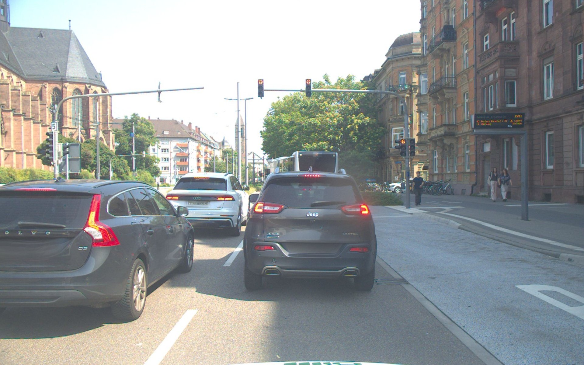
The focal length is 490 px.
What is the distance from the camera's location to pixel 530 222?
48.4 feet

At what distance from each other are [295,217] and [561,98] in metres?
22.7

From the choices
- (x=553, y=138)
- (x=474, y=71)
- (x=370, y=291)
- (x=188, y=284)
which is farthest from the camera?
(x=474, y=71)

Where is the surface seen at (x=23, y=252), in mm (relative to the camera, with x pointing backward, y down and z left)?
(-4777, 677, 2659)

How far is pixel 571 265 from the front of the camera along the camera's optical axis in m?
8.08

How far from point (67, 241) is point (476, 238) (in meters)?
9.71

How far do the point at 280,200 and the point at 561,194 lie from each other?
22.4 m

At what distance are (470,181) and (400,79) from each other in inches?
1134

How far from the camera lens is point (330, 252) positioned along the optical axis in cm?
622

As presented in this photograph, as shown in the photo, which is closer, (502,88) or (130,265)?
(130,265)

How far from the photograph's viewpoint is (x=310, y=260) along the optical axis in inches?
243

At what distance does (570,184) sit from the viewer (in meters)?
23.6

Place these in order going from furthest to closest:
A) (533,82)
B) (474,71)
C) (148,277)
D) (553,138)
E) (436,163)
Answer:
(436,163)
(474,71)
(533,82)
(553,138)
(148,277)

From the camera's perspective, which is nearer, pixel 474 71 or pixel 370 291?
pixel 370 291

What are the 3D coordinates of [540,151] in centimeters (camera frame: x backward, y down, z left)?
(-2641, -142, -1311)

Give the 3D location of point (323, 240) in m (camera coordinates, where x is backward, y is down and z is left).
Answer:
(-6.21, 0.74, -0.34)

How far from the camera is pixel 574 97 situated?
23254mm

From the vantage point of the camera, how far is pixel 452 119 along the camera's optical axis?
40.7m

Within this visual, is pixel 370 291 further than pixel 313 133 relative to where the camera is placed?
No

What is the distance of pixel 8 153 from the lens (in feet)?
238

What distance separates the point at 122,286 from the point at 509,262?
662 cm

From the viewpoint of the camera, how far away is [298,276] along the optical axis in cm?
622

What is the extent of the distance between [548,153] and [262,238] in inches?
956
